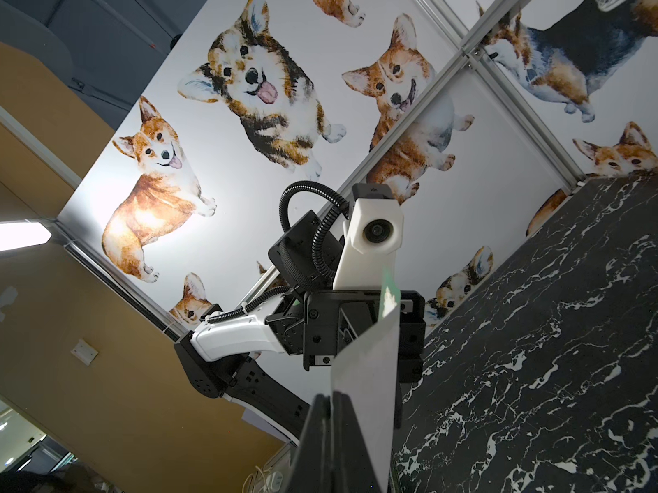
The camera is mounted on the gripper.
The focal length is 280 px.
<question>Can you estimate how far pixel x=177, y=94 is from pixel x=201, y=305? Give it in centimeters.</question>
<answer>53.1 cm.</answer>
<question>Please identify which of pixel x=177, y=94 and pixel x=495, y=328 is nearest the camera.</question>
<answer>Pixel x=495, y=328.</answer>
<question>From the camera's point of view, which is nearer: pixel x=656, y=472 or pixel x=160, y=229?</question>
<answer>Pixel x=656, y=472.</answer>
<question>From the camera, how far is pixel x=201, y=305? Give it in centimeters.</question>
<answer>81.9 cm.</answer>
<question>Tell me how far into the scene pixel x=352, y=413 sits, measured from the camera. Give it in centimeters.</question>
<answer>8.1 cm.</answer>
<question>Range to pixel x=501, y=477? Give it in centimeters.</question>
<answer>37.5 cm.</answer>
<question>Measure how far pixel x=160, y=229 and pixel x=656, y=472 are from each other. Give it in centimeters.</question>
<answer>98.3 cm.</answer>
